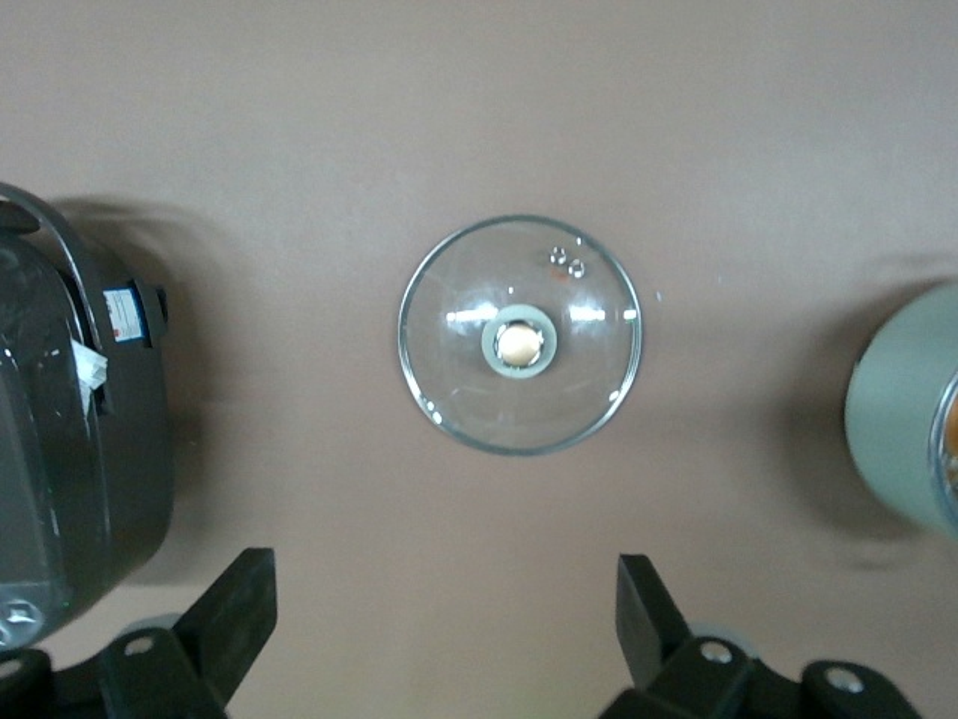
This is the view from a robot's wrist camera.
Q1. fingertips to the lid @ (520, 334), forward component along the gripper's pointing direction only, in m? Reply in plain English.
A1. The lid @ (520, 334) lies ahead of the gripper tips, along the gripper axis, by 0.369 metres.

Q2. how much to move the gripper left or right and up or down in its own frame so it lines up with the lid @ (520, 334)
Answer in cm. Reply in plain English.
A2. Aligning the claw with the lid @ (520, 334) in gripper coordinates takes 4.3 centimetres to the right and 5.8 centimetres up.

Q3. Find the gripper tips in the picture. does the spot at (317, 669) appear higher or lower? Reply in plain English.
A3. The spot at (317, 669) is lower in the picture.

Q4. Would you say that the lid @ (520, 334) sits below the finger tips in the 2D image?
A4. No.

